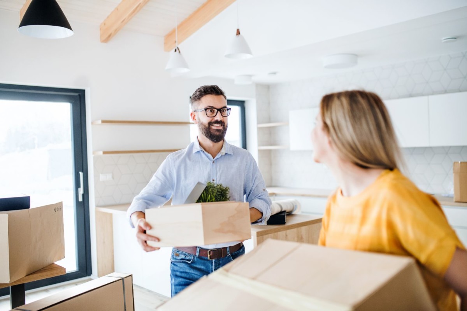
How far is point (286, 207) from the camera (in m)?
3.29
